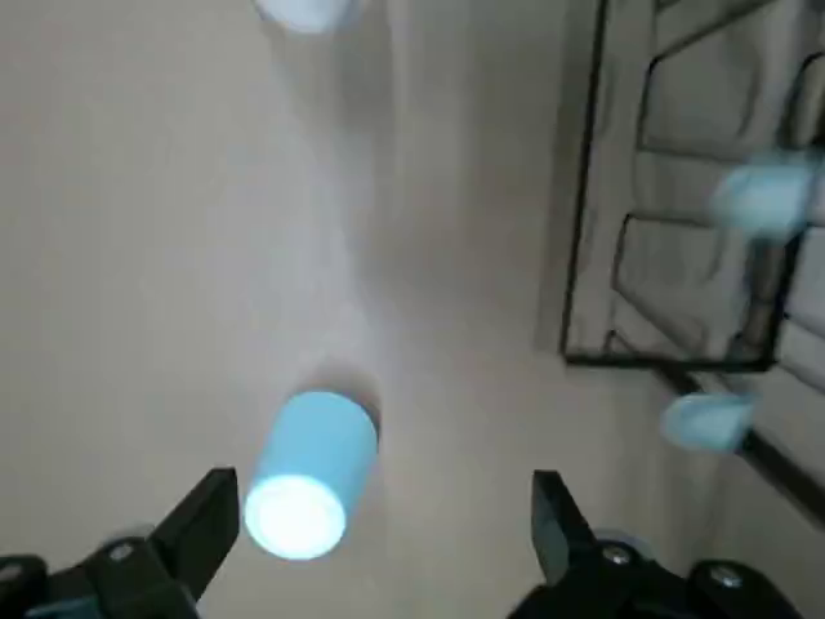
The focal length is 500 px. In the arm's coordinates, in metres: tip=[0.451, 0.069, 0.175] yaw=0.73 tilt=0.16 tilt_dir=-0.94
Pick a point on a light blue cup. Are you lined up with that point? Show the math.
Light blue cup: pixel (310, 473)
Spot straight below the gripper: (411, 318)
Offset right in the image ≈ -0.052 m
Offset up in the image ≈ -0.066 m
Image right, in the arm's axes = (cos(yaw), sin(yaw)) = (cos(0.73), sin(0.73)) = (0.745, 0.667)
Image up, in the arm's axes = (-sin(yaw), cos(yaw)) = (-0.667, 0.745)
Move = offset right × image right + offset up × image up = -0.052 × (0.745, 0.667) + (-0.066) × (-0.667, 0.745) = (0.005, -0.084) m
Target = tip + move = (0.451, 0.069) + (0.005, -0.084) = (0.456, -0.015) m
Length of the move = √(0.005² + (-0.084)²) = 0.084 m
Lined up (within 0.02 m)? 0.084 ≥ 0.02, so no
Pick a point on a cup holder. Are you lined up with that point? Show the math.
Cup holder: pixel (670, 232)
Spot straight below the gripper: (411, 318)
Offset right in the image ≈ 0.158 m
Offset up in the image ≈ 0.056 m
Image right, in the arm's axes = (cos(yaw), sin(yaw)) = (cos(0.73), sin(0.73)) = (0.745, 0.667)
Image up, in the arm's axes = (-sin(yaw), cos(yaw)) = (-0.667, 0.745)
Move = offset right × image right + offset up × image up = 0.158 × (0.745, 0.667) + 0.056 × (-0.667, 0.745) = (0.080, 0.147) m
Target = tip + move = (0.451, 0.069) + (0.080, 0.147) = (0.531, 0.216) m
Length of the move = √(0.080² + 0.147²) = 0.167 m
Lined up (within 0.02 m)? 0.167 ≥ 0.02, so no
